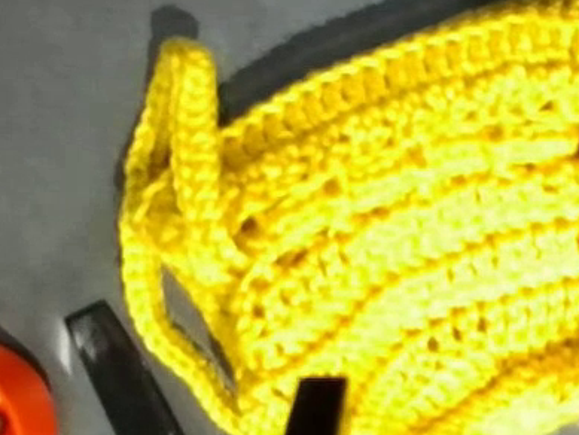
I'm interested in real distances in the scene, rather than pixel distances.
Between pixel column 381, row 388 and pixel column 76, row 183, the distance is 12.1 centimetres.
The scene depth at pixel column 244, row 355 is 32.9 centimetres.
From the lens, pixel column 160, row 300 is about 35.9 centimetres away.
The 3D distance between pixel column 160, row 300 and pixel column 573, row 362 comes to 13.4 centimetres.
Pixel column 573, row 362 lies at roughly 33.1 centimetres from the camera.
